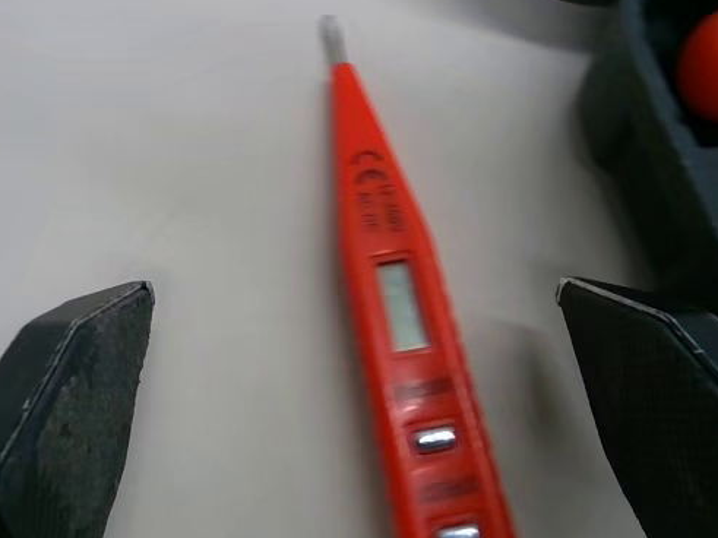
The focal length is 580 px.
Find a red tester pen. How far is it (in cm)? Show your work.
Pixel: (402, 316)
Endpoints: (352, 318), (446, 294)
Size in the image = √((446 - 352)² + (318 - 294)²) = 97 px
Actual size ≈ 1.7 cm
Depth = focal length × actual size / size in the image = 580 × 1.7 / 97 = 10.2 cm
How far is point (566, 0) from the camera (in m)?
0.140
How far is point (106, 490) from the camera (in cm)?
7.6
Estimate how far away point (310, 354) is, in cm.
10.2
